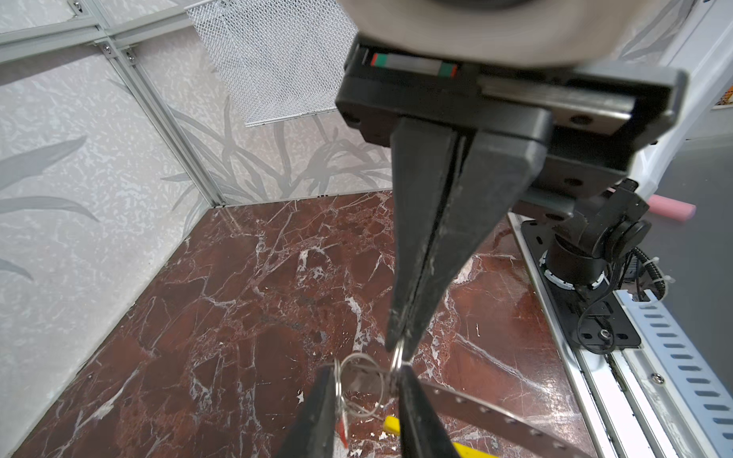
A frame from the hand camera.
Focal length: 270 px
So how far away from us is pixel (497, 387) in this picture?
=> 30.0 centimetres.
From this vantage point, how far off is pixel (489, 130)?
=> 7.9 centimetres.
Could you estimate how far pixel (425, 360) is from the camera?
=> 33.6 centimetres.
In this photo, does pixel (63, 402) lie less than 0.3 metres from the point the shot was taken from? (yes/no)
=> No.
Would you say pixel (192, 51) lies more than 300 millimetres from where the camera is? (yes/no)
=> Yes.
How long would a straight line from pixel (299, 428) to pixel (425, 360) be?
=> 30.4 centimetres.
